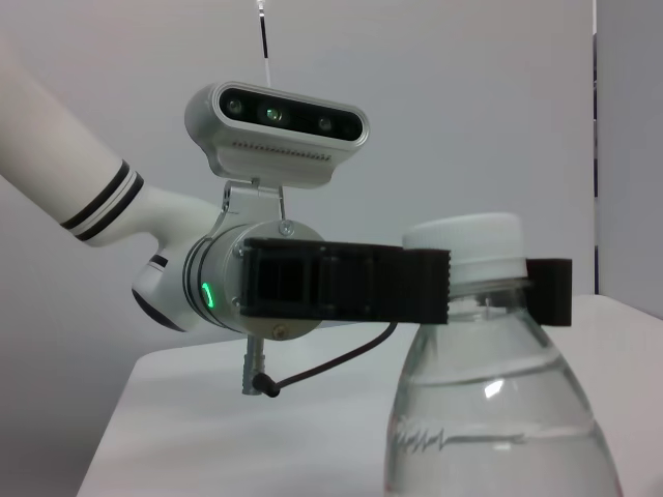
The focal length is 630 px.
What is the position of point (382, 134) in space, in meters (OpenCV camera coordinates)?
(0.054, -0.141, 0.760)

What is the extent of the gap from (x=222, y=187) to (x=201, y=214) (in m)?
0.387

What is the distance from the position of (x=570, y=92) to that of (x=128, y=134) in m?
0.528

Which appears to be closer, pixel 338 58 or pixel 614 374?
pixel 614 374

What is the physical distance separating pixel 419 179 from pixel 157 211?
1.527 ft

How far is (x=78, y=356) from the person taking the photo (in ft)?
2.480

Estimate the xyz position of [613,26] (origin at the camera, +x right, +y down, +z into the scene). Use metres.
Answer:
(0.314, -0.256, 0.723)

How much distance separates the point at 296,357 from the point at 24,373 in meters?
0.331

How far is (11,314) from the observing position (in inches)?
28.89

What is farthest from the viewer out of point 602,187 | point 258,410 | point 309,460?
point 602,187

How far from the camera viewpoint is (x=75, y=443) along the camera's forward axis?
77.6cm

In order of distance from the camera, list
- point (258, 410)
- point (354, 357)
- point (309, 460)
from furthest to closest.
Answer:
point (354, 357), point (258, 410), point (309, 460)

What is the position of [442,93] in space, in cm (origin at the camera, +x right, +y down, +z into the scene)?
(12.6, -18.8, 75.8)

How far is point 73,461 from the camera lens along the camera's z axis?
2.559 ft

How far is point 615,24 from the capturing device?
72.1 cm

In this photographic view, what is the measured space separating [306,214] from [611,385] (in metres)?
0.386

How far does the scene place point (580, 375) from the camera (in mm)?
593

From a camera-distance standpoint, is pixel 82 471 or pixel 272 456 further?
pixel 82 471

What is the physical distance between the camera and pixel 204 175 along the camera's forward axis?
2.438 feet

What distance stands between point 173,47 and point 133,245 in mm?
232

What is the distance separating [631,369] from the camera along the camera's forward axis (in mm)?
599

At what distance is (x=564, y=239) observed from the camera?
2.669 ft

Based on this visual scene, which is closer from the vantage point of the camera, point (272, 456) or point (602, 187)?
point (272, 456)
